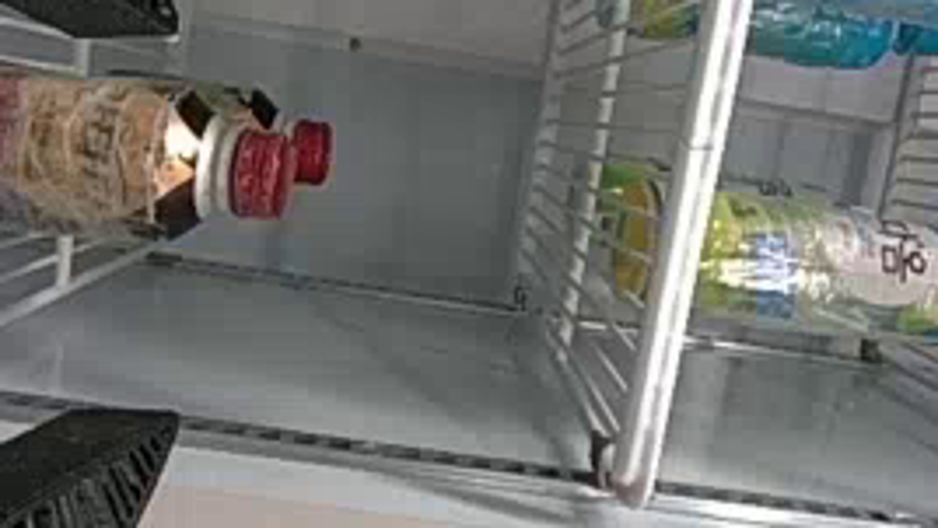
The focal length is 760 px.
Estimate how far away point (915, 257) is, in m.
0.31
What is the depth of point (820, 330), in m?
0.33
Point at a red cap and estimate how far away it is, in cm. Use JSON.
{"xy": [260, 176], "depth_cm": 31.0}
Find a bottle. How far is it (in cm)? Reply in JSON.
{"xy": [110, 159], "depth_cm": 29.2}
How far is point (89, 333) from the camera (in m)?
0.40
